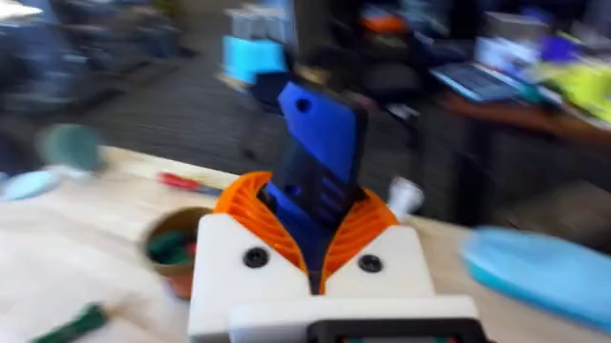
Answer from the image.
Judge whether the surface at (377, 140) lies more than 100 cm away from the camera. Yes
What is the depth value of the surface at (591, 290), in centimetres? Measured from the camera, the surface at (591, 290) is 47.8 cm away.
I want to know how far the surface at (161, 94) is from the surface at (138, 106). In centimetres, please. The distance separating the surface at (161, 94) and the surface at (138, 106) is roughly 31.5 cm.
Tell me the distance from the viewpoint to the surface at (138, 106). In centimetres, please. The camera sees the surface at (138, 106) at a depth of 351.9 cm.
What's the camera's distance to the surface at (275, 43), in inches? Seen from the camera, the surface at (275, 43) lies at a depth of 74.3 in.
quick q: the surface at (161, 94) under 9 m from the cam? Yes
